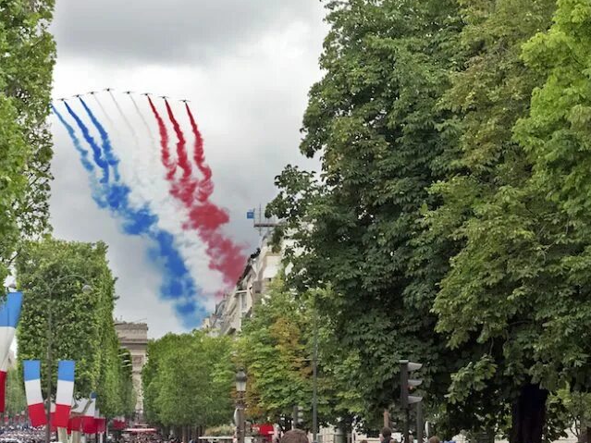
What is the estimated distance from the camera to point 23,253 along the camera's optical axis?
45941 millimetres

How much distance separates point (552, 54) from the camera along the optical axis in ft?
114

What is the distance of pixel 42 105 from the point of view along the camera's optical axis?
36.1m

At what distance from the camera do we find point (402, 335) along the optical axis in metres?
42.7

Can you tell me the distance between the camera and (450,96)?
39203 mm

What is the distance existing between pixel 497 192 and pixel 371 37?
7.97 m

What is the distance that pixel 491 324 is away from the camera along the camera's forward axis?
36.6 metres

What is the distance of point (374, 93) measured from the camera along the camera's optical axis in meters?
43.9

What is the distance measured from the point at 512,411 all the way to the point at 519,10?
1115cm

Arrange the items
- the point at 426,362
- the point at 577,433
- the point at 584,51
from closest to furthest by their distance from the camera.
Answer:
the point at 584,51, the point at 426,362, the point at 577,433

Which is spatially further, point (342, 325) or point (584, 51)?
point (342, 325)

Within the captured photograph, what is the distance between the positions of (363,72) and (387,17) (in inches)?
83.6

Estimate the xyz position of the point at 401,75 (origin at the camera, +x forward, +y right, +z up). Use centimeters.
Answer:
(4232, 284, 391)

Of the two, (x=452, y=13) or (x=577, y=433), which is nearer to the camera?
(x=452, y=13)

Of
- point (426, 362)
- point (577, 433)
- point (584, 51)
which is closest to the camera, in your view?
point (584, 51)

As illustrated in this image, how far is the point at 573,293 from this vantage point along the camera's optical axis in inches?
1383

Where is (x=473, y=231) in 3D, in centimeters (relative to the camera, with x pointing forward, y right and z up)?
(3592, 401, -23)

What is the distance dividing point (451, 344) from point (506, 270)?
267 cm

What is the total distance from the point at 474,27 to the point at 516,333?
8.03 m

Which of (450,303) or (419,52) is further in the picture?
(419,52)

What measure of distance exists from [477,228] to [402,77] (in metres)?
7.81

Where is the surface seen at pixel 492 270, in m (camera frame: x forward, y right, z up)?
(36.39, 4.51, -1.12)

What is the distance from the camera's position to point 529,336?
37032 millimetres
